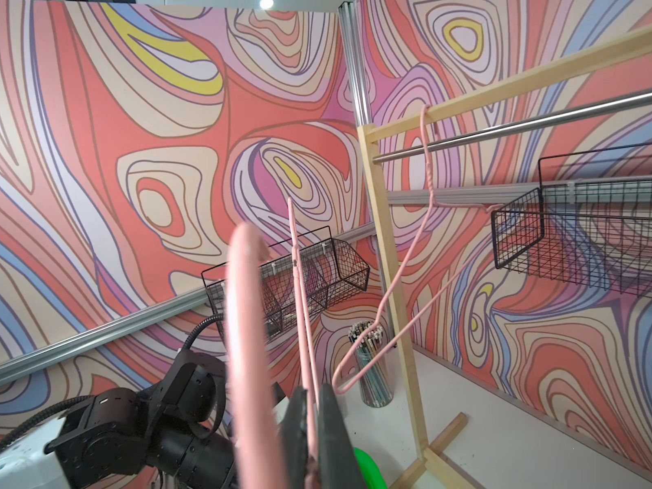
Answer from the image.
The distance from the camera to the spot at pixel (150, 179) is 556 mm.
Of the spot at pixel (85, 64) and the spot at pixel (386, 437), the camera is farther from the spot at pixel (386, 437).
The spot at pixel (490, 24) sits 510 mm from the camera.
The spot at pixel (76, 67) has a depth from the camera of 478 mm.
